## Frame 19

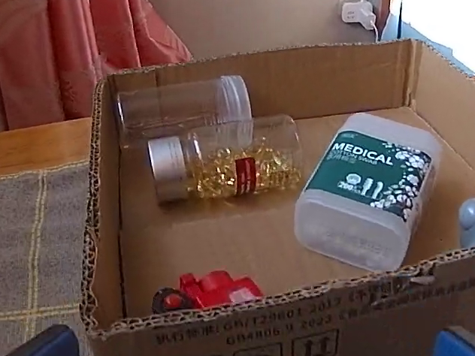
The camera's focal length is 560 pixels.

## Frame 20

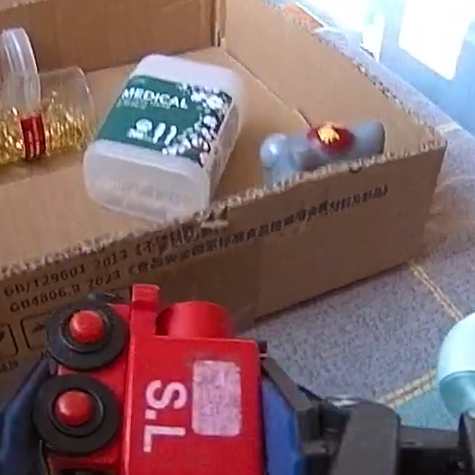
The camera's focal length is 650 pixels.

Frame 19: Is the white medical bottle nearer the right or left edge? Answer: Right
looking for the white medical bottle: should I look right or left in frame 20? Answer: Left
